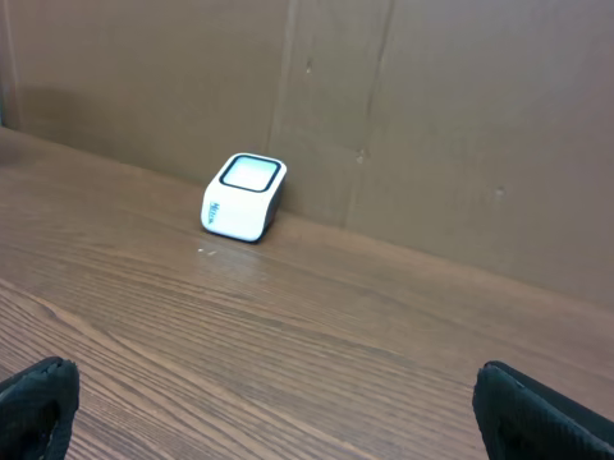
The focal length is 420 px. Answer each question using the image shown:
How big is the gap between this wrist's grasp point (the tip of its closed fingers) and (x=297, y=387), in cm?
26.4

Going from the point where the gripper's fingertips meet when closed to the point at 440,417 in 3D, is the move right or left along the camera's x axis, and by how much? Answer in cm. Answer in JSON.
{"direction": "right", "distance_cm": 11.3}

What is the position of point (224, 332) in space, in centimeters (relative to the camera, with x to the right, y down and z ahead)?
(-7.8, 9.7, 38.5)

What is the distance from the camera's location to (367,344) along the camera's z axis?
0.407 meters

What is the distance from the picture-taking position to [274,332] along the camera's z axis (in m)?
0.398

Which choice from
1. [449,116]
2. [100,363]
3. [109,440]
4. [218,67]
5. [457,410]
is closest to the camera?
[109,440]

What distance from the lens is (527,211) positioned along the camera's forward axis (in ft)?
1.837

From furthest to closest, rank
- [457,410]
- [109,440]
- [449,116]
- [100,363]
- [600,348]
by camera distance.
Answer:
[449,116]
[600,348]
[457,410]
[100,363]
[109,440]

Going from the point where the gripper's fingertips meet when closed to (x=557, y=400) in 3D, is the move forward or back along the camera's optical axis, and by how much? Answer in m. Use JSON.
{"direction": "back", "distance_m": 0.020}

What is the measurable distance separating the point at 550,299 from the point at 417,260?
171 millimetres

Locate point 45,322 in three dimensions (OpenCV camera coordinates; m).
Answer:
(-0.235, 0.083, 0.354)

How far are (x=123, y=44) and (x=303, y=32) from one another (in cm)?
34.1

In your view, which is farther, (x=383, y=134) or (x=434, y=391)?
(x=383, y=134)

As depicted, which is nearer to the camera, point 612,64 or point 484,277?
point 612,64

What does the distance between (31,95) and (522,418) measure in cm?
102.3

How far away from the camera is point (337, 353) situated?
0.387 metres

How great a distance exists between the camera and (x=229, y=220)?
54.5cm

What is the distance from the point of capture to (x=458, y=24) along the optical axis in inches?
20.40

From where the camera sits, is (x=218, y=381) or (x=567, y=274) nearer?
(x=218, y=381)

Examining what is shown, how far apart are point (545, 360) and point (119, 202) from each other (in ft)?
1.898

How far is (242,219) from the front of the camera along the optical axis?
54.2 cm

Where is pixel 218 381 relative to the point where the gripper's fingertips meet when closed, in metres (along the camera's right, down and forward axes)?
(-0.065, 0.088, 0.236)

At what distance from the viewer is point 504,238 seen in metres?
0.581

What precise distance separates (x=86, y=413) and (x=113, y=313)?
11.5cm

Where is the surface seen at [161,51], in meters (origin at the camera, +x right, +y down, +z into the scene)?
(-0.245, -0.301, 0.680)

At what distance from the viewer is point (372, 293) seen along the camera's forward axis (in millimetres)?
496

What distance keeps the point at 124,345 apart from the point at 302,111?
421 mm
